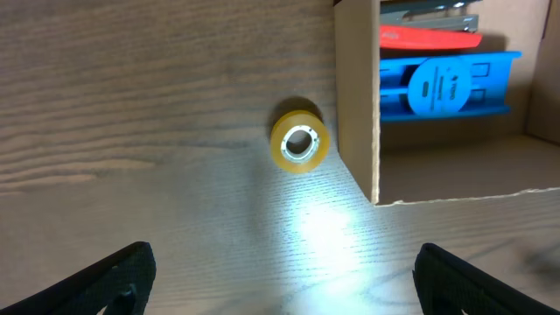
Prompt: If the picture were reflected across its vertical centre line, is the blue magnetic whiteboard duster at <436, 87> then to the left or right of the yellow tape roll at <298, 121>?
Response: left

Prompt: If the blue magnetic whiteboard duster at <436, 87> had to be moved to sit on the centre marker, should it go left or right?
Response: left

